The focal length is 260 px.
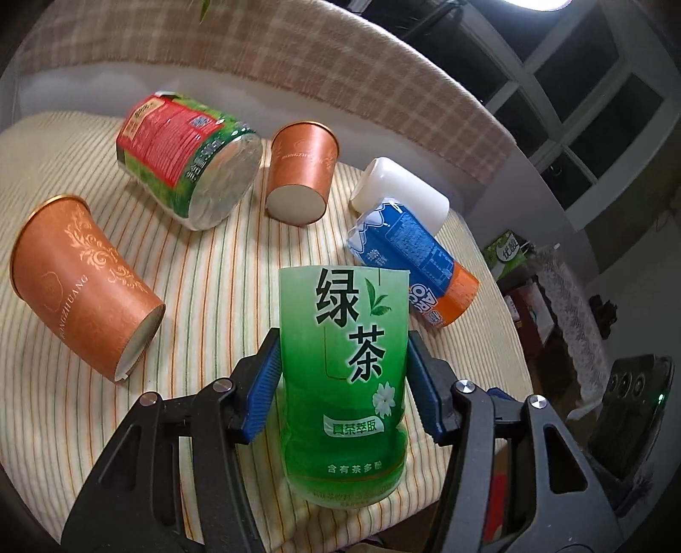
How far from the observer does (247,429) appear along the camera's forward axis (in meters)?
0.065

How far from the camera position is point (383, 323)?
9.5 centimetres

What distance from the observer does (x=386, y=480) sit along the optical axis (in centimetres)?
8.5

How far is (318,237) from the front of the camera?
24.3cm

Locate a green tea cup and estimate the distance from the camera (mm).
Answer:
(344,382), 89 mm

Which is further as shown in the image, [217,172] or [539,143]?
[539,143]

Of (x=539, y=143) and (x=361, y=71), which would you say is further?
(x=539, y=143)

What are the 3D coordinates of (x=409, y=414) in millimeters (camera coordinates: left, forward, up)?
(-55, 184, -117)

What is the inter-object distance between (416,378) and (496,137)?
1.587 ft

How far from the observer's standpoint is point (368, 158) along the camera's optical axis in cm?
40.0

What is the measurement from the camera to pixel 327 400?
0.292ft

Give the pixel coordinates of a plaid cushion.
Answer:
(298, 64)

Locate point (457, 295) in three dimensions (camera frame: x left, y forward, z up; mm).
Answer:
(-101, 212, -23)

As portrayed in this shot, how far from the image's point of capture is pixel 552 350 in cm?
81.1

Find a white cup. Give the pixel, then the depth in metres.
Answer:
(402,194), 0.254 metres

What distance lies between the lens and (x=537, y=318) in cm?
73.9

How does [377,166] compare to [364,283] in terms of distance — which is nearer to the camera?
[364,283]

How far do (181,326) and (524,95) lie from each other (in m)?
1.715

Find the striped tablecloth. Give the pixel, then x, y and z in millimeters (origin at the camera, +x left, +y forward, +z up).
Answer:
(204, 289), at (92, 159, -14)

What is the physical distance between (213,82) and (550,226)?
1.036m
